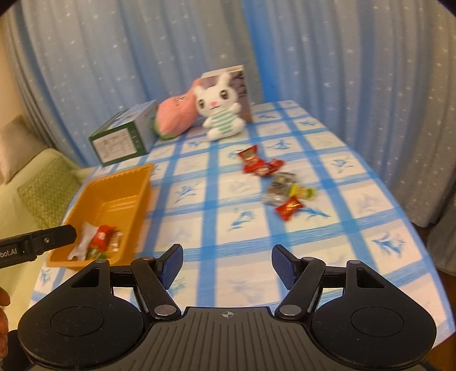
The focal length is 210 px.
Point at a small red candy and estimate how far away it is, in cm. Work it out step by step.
Position in the image: (288, 209)
Edge pixels: (279, 216), (298, 199)
Span in the image = √((298 - 279)² + (216 - 199)²) = 25 px
Actual span ≈ 4.4 cm
Distance = focal length · actual span / span in the image = 210 · 4.4 / 25 = 37.0 cm
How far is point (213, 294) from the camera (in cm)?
28.3
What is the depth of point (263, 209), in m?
0.385
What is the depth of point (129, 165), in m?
0.646
